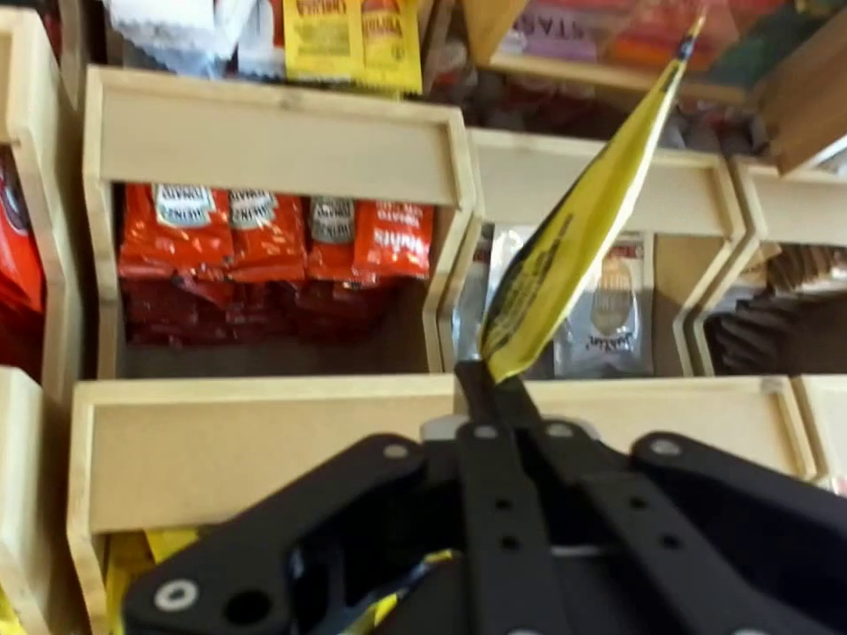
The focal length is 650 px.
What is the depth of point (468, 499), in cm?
9.9
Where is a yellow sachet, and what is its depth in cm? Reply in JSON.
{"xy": [330, 64], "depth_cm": 32.7}
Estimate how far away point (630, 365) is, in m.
0.403
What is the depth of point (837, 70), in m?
0.318
